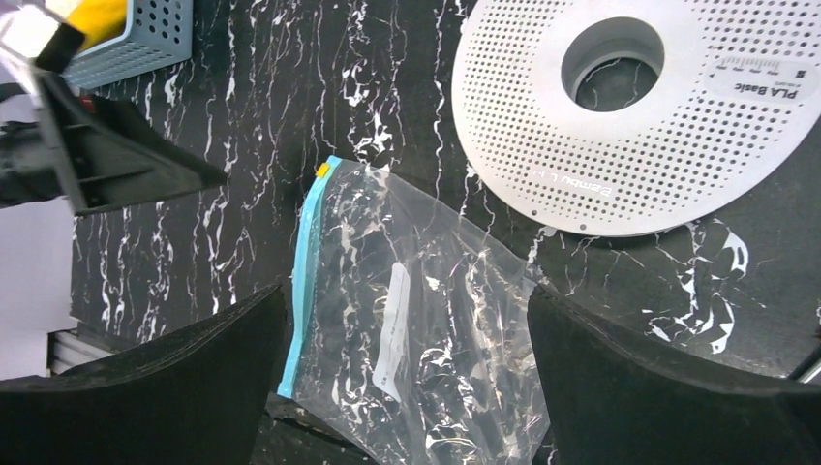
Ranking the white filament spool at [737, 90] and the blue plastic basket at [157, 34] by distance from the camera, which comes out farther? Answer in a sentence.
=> The blue plastic basket is deeper.
